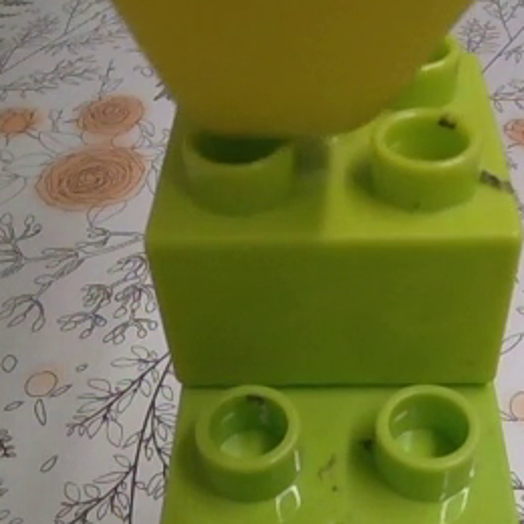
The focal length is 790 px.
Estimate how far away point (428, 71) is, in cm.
7.4
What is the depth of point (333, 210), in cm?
6.6
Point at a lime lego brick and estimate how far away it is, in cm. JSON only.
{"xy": [345, 260], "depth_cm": 6.5}
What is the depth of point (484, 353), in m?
0.073
